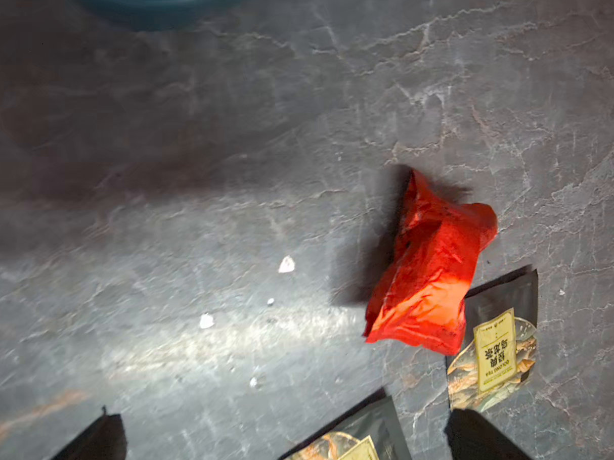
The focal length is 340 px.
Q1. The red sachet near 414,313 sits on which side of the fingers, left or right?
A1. right

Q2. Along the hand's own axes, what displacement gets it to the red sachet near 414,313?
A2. right by 2.5 inches; down by 0.8 inches; forward by 2.9 inches

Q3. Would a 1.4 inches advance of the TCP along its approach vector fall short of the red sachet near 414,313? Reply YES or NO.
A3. YES

